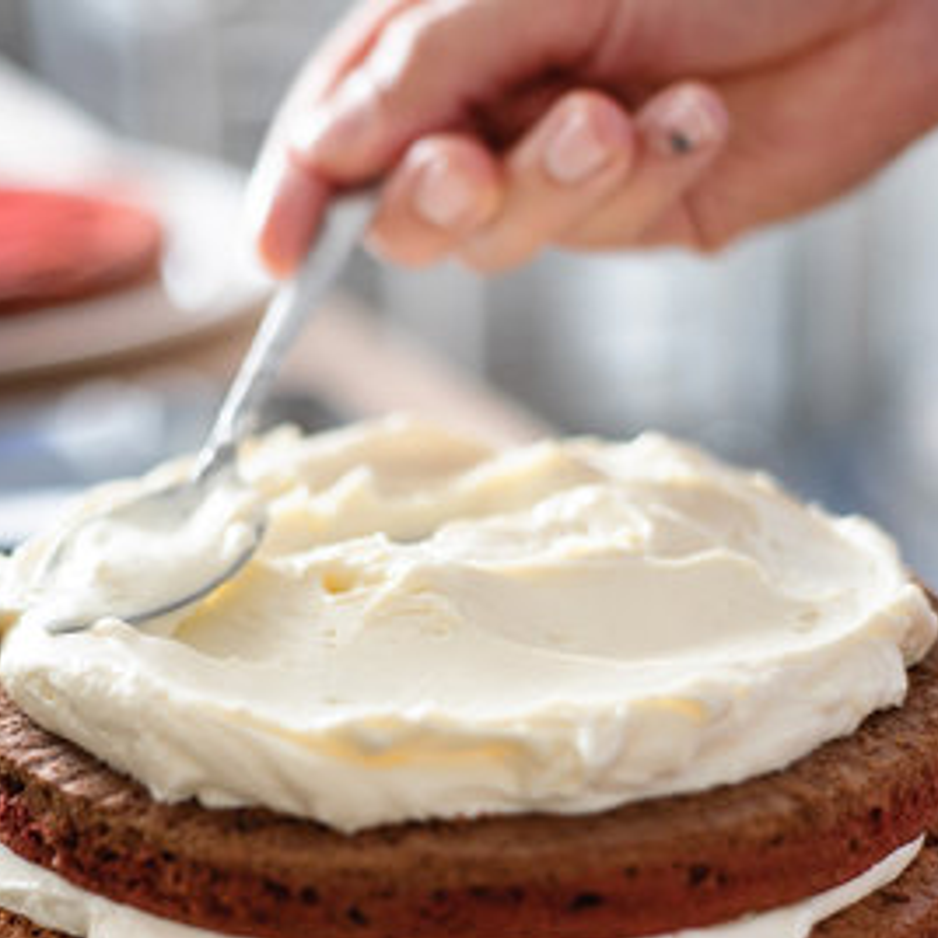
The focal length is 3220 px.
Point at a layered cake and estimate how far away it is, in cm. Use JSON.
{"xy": [463, 775], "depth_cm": 57.1}
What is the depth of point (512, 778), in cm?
57.3
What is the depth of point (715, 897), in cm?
58.2
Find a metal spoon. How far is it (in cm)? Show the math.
Location: (225, 432)
Edge pixels: (85, 628), (369, 190)
Apparent size = √((369 - 85)² + (628 - 190)²) = 522 px
Physical size ≈ 11.8 cm
Distance = focal length · physical size / apparent size = 3220 · 11.8 / 522 = 72.8 cm
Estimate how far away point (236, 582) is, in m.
0.644
